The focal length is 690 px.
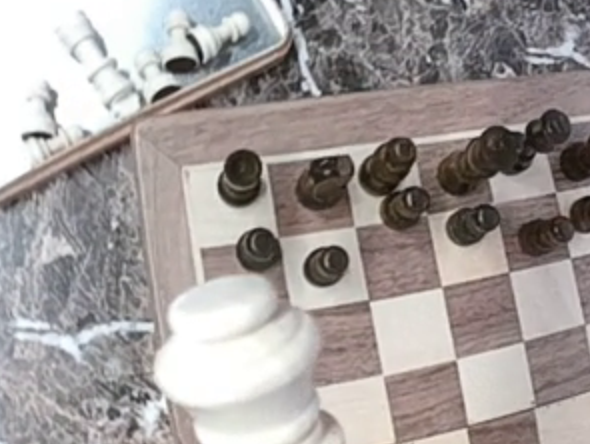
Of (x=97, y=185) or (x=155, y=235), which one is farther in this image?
(x=97, y=185)

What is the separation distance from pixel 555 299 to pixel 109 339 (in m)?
0.19

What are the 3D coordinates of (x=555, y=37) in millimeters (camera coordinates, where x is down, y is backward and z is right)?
(-93, -326, 134)

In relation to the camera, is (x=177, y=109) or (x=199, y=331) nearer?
(x=199, y=331)

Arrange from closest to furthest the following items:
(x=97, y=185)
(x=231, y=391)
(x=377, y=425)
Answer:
1. (x=231, y=391)
2. (x=377, y=425)
3. (x=97, y=185)

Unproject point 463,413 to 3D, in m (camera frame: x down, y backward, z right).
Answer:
(0.078, -0.263, 0.066)

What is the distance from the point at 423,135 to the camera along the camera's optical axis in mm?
281

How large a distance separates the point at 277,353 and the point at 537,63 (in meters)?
0.30

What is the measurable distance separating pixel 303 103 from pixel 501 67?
0.361ft

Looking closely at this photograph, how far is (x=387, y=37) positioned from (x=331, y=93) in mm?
41

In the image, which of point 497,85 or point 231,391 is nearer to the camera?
point 231,391

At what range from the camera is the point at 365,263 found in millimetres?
269

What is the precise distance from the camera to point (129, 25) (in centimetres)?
29.5

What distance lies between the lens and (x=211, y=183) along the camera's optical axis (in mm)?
266

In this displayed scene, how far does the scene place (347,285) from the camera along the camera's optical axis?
0.874 ft

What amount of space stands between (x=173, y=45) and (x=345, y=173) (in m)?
0.10

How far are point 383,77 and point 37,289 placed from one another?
0.592ft

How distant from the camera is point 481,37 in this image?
0.32m

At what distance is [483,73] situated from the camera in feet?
1.04

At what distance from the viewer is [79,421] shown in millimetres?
268

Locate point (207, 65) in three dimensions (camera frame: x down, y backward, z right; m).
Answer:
(-0.068, -0.294, -0.039)

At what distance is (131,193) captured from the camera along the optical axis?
0.29 m

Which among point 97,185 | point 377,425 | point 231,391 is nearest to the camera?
point 231,391
